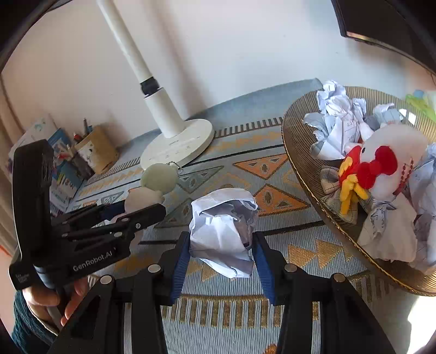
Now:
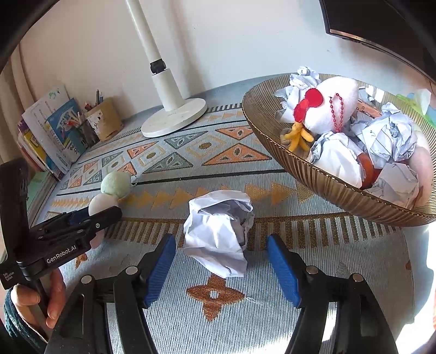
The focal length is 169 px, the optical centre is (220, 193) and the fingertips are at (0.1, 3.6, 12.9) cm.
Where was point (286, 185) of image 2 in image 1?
[331, 241]
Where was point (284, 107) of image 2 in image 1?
[319, 138]
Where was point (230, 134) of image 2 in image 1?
[253, 171]
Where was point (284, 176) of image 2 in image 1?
[327, 230]
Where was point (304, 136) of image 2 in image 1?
[358, 192]
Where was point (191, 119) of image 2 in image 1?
[199, 149]
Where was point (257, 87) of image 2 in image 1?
[288, 116]
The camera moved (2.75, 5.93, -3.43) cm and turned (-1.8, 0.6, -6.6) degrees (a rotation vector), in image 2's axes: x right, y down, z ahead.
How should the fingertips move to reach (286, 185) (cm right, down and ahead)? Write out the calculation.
Same point in image 1: (331, 241)
Lens distortion: too large to triangulate
Estimated depth: about 16.2 cm
Right of the camera: about 6.7 cm
Down from the camera: about -0.9 cm
From the fingertips = (right, down, depth) - fingertips = (6.7, -0.9, 16.2) - (0.1, 3.6, 12.9) = (6.6, -4.5, 3.3) cm
Is that point where the fingertips would close? no
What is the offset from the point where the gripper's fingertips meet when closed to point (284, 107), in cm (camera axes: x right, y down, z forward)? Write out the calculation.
Same point in image 1: (319, 138)
Lens distortion: too large to triangulate
Estimated depth: about 18.4 cm
Right of the camera: about 8.3 cm
Down from the camera: about -11.1 cm
From the fingertips = (right, down, depth) - fingertips = (8.3, -11.1, 18.4) - (0.1, 3.6, 12.9) = (8.2, -14.7, 5.5) cm
Is that point where the fingertips would close? no
